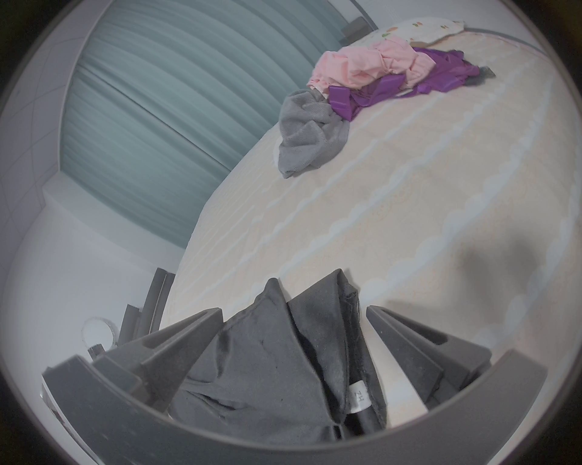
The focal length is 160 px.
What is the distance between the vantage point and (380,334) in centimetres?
7.2

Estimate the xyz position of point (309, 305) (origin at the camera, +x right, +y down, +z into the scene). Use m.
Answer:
(0.018, 0.069, 0.140)

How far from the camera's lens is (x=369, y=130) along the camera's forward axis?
0.213m

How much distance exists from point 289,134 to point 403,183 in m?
0.218

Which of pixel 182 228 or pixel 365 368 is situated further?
pixel 182 228

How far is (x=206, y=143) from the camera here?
1.231 metres

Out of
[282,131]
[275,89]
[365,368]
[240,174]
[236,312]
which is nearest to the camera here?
[365,368]

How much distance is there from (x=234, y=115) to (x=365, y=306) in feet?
5.081

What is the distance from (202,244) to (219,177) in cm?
113.0

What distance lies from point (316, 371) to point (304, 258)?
0.118 meters

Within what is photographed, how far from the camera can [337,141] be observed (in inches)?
9.20

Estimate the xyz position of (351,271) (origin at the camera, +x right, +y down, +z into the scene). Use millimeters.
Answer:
(55, 35, 137)

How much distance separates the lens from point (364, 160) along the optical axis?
0.624 ft

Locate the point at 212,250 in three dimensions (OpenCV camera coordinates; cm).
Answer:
(-25.0, 5.6, 46.9)

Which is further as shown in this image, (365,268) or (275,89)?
(275,89)

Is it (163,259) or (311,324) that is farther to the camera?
(163,259)

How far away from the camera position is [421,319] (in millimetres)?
80

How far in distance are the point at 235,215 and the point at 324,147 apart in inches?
13.09

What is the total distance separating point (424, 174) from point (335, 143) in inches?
6.05

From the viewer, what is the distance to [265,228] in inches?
11.27

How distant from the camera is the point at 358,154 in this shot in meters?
0.206

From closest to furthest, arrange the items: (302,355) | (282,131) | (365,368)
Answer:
1. (365,368)
2. (302,355)
3. (282,131)

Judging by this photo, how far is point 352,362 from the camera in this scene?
9.3cm
